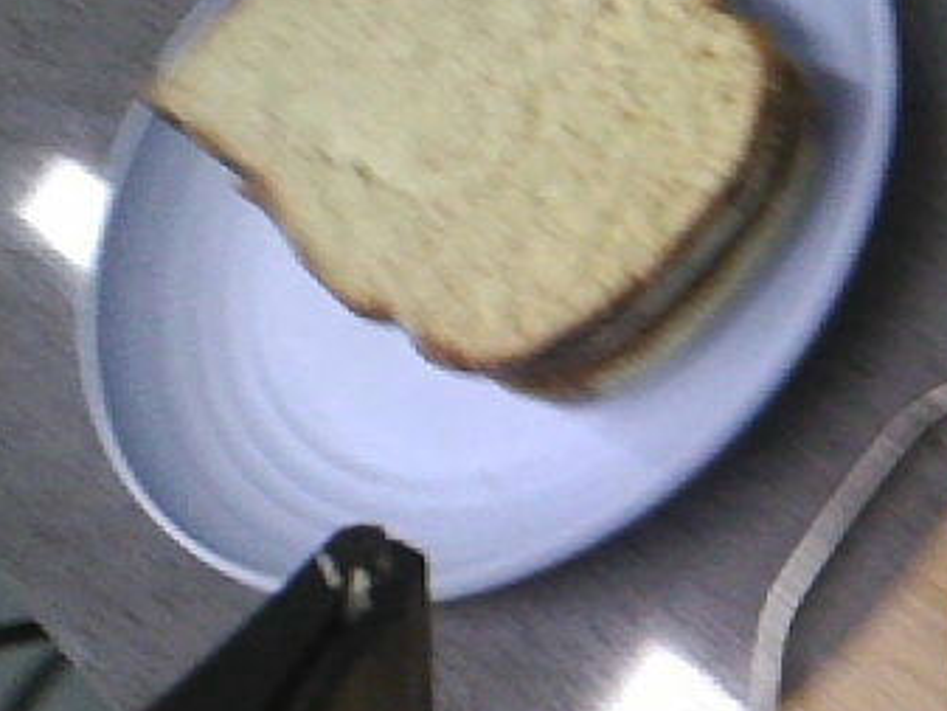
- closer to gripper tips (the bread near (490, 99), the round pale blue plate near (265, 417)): the bread
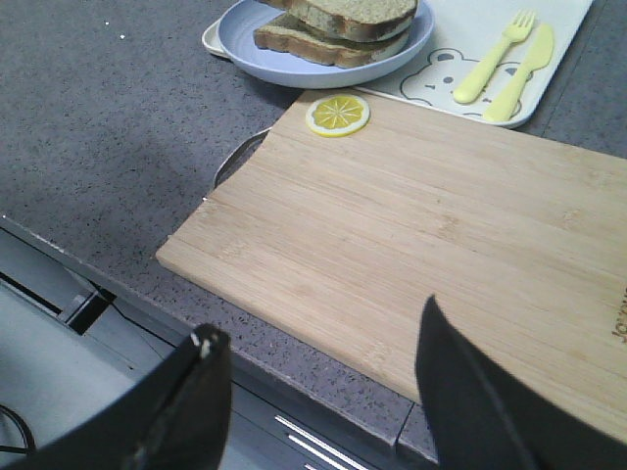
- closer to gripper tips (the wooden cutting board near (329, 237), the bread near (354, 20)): the wooden cutting board
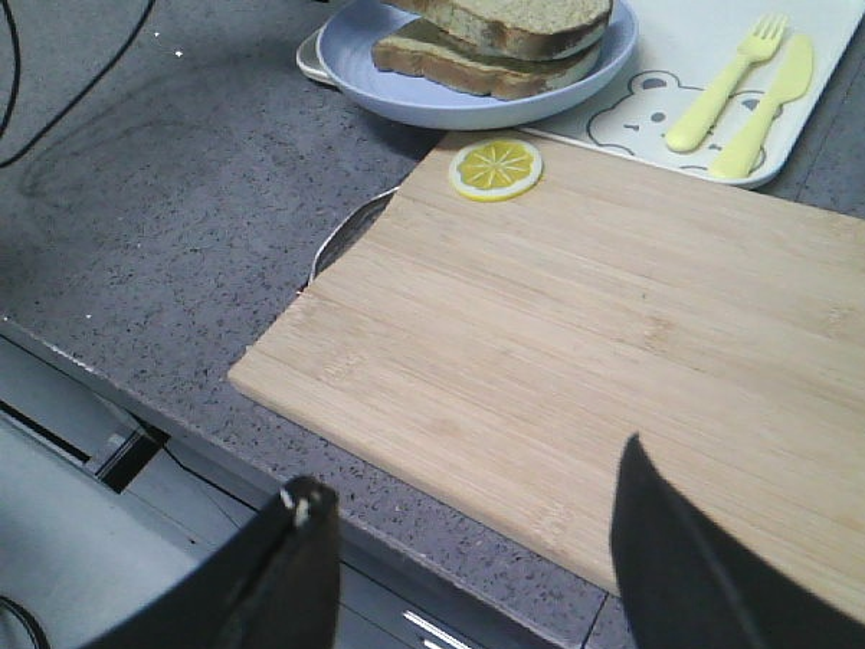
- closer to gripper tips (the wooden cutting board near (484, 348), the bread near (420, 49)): the wooden cutting board
